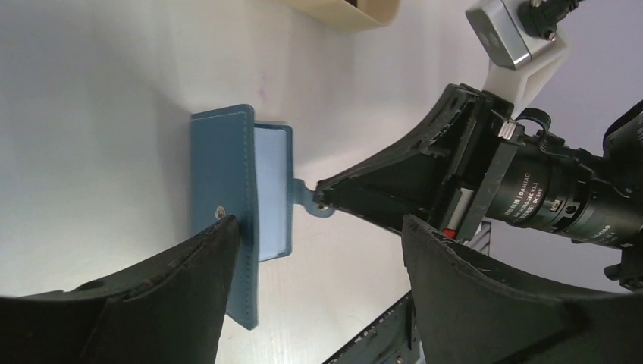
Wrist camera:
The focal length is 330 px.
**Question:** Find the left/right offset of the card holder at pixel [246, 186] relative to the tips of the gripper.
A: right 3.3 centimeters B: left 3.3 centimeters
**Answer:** B

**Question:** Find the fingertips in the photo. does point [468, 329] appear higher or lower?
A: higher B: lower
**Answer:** B

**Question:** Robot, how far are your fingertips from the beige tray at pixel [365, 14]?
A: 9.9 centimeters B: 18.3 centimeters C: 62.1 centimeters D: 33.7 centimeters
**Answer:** B

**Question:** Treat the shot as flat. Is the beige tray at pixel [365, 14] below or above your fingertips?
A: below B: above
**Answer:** B

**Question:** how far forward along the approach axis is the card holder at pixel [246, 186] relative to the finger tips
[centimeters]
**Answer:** 1.1 centimeters

